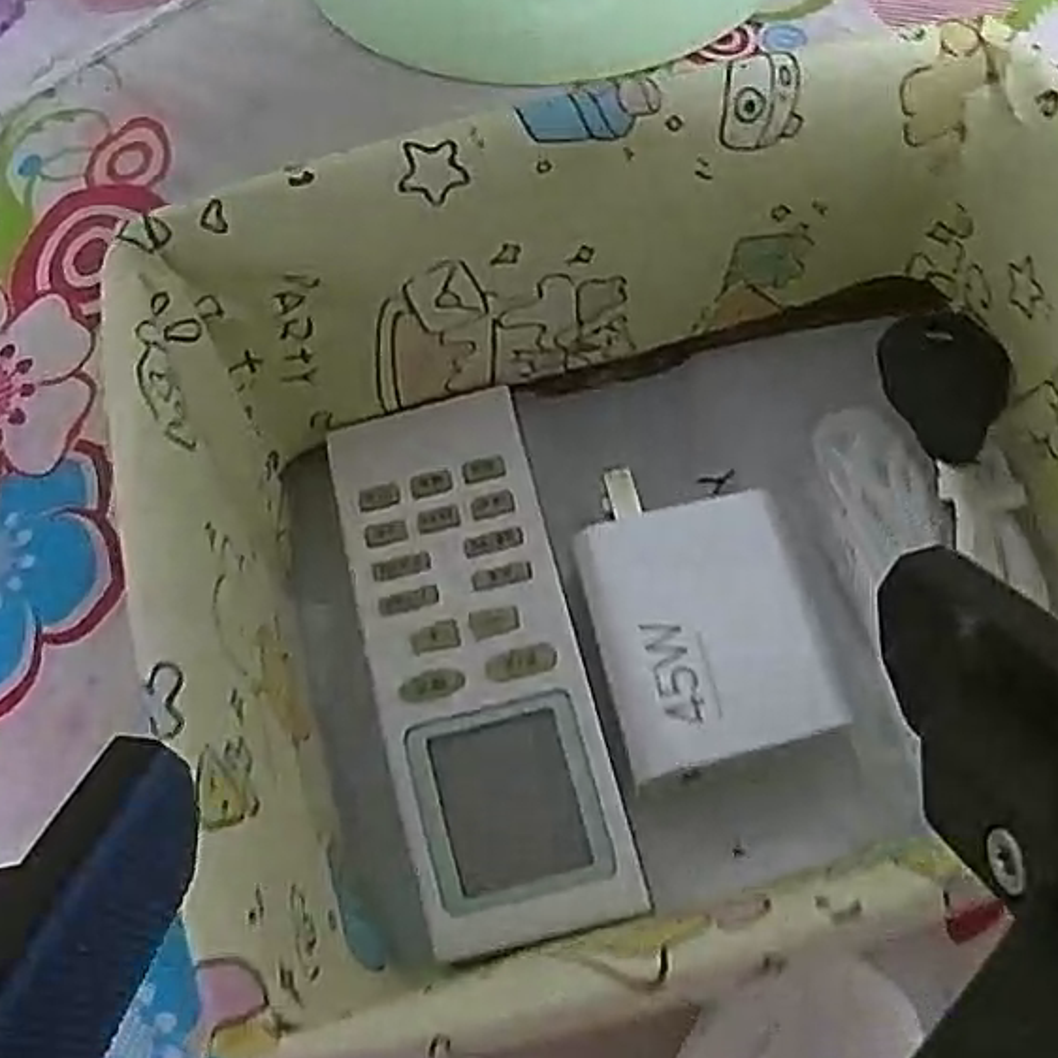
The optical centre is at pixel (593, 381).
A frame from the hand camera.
Q1. Give me the signed offset of the white charger plug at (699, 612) from the camera along each of the axes x right, y down, z forward, in centimeters.
A1. 1.8, 3.6, 23.4

Q2. Taking the camera as the origin, where is the white remote? Express it as x, y, z in centimeters along x right, y down, z forward.
A2. -2.5, 5.8, 22.9

